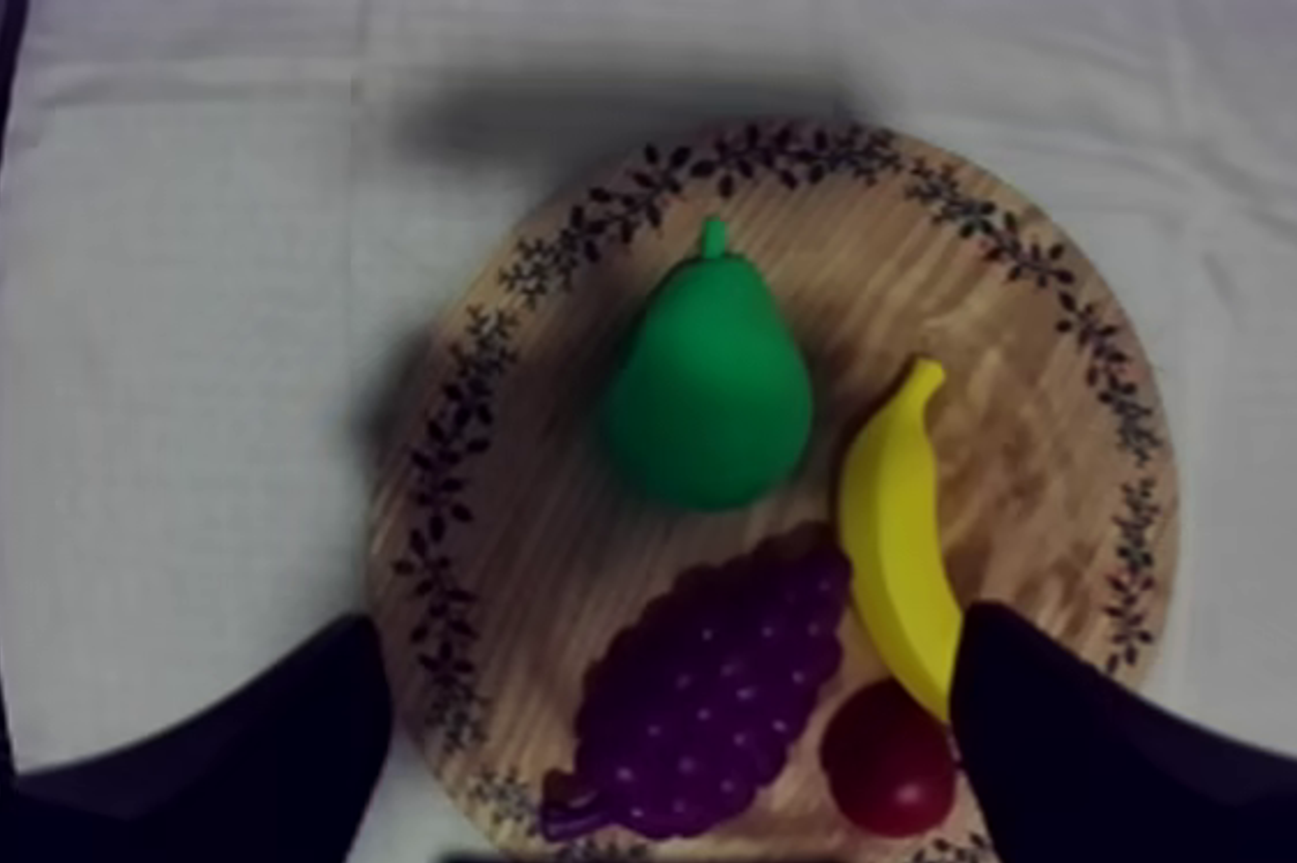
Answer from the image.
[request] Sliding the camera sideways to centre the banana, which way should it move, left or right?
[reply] right
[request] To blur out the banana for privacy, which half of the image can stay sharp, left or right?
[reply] left
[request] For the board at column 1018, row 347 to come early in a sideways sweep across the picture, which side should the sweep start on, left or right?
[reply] right
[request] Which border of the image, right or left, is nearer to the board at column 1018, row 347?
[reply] right
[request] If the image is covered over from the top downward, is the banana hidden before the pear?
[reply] no
